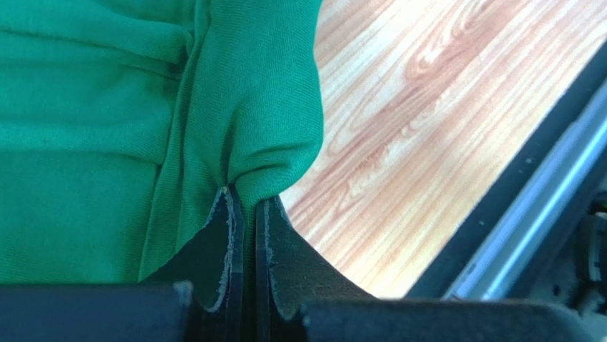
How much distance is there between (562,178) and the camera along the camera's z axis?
0.937 ft

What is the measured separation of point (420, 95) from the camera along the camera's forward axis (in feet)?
0.711

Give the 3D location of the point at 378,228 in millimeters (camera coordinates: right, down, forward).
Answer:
(31, 24, 204)

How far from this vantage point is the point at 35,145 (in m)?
0.126

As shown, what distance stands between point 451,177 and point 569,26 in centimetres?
13.6

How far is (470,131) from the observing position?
23.6 centimetres

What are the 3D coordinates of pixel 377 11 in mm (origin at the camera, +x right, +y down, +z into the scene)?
(32, -69, 201)

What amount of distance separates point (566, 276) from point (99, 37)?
0.845 feet

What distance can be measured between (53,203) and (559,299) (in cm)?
25.0

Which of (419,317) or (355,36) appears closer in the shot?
(419,317)

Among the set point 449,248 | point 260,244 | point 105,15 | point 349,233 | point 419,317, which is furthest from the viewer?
point 449,248

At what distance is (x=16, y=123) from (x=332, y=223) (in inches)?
4.69

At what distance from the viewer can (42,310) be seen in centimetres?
3.1

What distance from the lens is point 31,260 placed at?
12.9 cm

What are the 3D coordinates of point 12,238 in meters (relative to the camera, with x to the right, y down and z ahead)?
(-0.084, 0.020, 0.126)

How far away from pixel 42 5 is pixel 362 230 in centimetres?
14.4

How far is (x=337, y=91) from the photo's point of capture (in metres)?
0.190

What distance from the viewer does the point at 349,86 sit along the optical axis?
0.634ft

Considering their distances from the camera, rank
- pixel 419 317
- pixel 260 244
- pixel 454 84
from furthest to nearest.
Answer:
pixel 454 84 → pixel 260 244 → pixel 419 317

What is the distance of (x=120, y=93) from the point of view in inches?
5.54

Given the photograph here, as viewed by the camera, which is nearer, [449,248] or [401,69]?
[401,69]

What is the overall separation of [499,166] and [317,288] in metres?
0.199

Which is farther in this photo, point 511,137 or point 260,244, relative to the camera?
point 511,137
